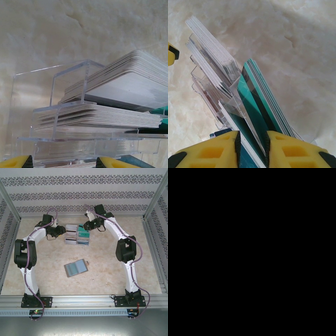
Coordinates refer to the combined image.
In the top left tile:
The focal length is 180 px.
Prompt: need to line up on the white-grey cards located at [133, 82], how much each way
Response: Right by 0.03 m, up by 0.04 m.

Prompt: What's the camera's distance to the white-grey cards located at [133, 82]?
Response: 0.09 m.

